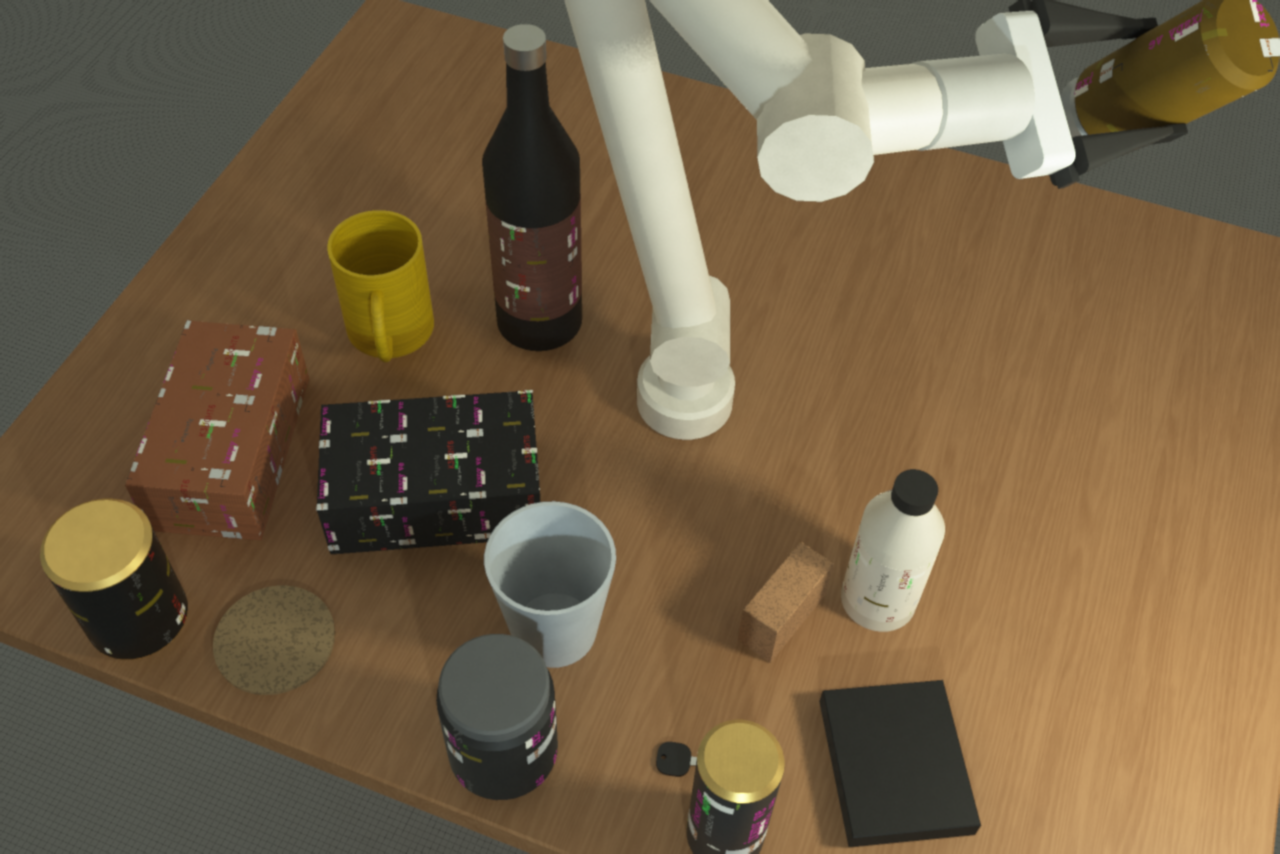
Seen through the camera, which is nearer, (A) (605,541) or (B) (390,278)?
(A) (605,541)

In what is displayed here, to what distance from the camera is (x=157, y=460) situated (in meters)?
1.012

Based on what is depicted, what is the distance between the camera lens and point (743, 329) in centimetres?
119.0

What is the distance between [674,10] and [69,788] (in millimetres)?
1396

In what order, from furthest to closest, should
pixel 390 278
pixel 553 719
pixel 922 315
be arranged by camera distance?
pixel 922 315 > pixel 390 278 > pixel 553 719

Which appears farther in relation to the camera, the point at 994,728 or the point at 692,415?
the point at 692,415

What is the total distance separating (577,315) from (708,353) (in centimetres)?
17.4

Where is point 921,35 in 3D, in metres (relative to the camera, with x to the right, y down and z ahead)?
(0.551, -0.767, 2.635)

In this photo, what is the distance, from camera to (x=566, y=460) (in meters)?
1.101

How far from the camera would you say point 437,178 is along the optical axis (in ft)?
4.243

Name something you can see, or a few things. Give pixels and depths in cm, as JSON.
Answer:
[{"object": "bottle", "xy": [533, 206], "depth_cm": 102.9}]

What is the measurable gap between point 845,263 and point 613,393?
26.3 centimetres

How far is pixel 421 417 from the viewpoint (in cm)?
104.2

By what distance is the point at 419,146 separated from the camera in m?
1.319

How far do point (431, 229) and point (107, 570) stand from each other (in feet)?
1.563

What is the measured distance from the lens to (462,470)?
3.327 ft

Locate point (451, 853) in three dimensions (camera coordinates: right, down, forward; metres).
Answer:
(-0.232, 0.526, 1.657)

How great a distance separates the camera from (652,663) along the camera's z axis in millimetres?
994
